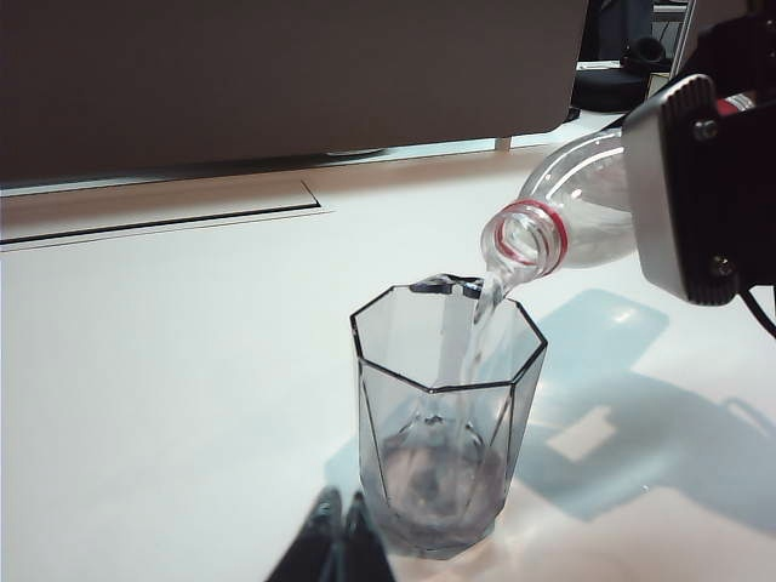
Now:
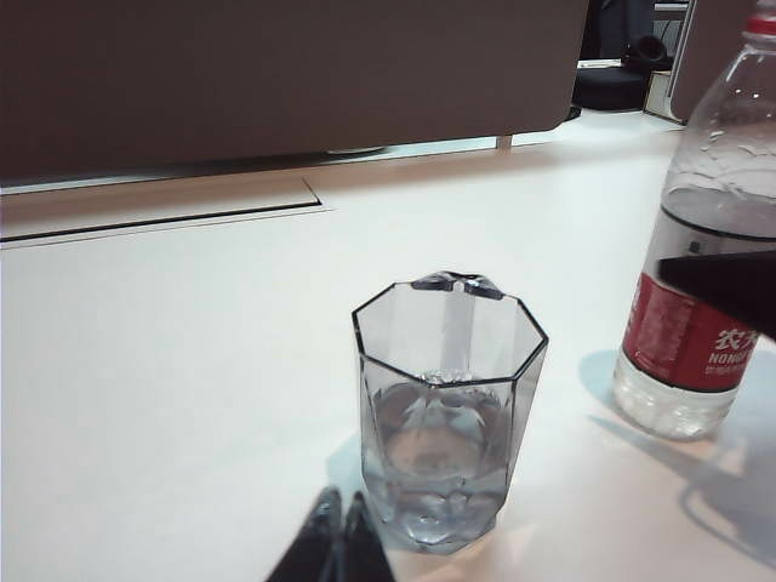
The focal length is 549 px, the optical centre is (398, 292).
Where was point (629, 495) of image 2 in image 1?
[628, 498]
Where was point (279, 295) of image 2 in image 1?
[278, 297]
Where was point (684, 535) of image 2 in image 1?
[683, 538]
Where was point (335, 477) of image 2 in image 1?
[334, 478]
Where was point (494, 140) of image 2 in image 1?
[492, 141]
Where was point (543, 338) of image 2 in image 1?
[542, 342]
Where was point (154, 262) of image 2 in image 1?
[154, 264]
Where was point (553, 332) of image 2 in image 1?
[552, 336]
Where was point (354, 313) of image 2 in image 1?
[353, 316]
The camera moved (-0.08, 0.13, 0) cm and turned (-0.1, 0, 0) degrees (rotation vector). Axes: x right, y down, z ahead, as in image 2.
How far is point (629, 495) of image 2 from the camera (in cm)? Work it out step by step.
In image 1: (628, 498)
Lens distortion: small
Without the rotation = (628, 498) rotated by (0.1, 0, 0) degrees = (628, 497)
Disparity in y = 497 - 495 = 2 px, too small to triangulate
Depth ≈ 28.3 cm
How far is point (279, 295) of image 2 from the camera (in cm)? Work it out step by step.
In image 1: (278, 297)
Lens distortion: small
Without the rotation = (278, 297) rotated by (0.1, 0, 0) degrees = (278, 296)
Disparity in x = 278 - 279 = -1 px, too small to triangulate
Depth ≈ 44.7 cm
